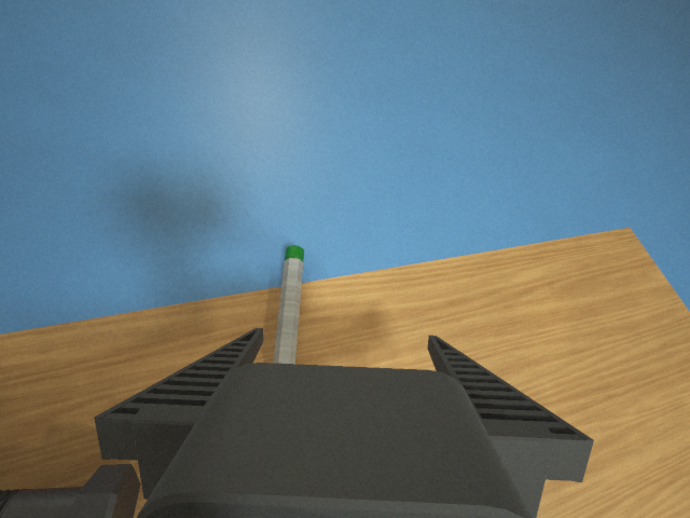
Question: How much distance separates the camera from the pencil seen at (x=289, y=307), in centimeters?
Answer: Roughly 16.6 centimeters.

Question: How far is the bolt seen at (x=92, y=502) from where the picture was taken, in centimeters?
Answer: That's 10.8 centimeters.

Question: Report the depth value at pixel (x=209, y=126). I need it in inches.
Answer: Close to 8.8 inches.

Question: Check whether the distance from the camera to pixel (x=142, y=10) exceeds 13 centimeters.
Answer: Yes.

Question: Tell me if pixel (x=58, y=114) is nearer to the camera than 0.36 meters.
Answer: Yes.

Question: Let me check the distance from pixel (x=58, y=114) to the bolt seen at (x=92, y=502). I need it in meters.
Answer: 0.221 meters or so.

